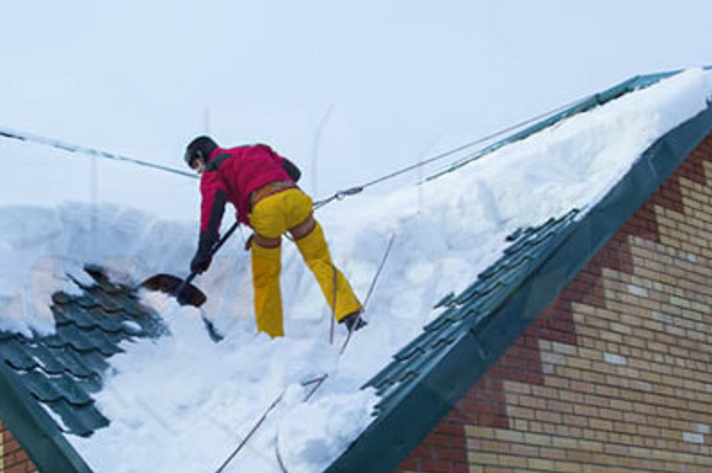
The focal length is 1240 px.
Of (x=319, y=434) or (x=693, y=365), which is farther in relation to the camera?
(x=693, y=365)

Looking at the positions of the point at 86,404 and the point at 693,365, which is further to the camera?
the point at 693,365

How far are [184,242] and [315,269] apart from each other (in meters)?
1.24

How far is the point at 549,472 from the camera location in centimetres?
671

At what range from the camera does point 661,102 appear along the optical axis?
27.2ft

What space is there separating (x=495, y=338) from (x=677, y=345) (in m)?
2.08

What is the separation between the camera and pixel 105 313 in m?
7.25

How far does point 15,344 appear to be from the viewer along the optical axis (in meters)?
6.46

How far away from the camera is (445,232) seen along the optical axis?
27.1 feet

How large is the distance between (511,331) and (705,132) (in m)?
2.71

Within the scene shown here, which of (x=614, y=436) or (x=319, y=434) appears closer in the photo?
(x=319, y=434)

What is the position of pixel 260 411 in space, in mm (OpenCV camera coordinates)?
(-477, 880, 6196)

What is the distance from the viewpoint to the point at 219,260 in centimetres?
823

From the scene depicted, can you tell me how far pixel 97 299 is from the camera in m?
7.38

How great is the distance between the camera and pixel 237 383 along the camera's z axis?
6.73 meters

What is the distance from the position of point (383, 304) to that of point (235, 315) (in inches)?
36.6

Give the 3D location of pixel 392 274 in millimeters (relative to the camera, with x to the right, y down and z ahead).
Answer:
(231, 245, 7947)

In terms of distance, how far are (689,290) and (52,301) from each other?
13.6ft

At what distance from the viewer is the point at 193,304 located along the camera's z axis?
7.73m

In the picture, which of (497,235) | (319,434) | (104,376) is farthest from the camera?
(497,235)

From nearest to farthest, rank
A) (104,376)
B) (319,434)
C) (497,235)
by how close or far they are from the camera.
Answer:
1. (319,434)
2. (104,376)
3. (497,235)

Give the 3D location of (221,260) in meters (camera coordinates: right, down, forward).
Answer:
(-0.89, 0.16, 8.23)

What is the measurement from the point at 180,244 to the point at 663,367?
320cm
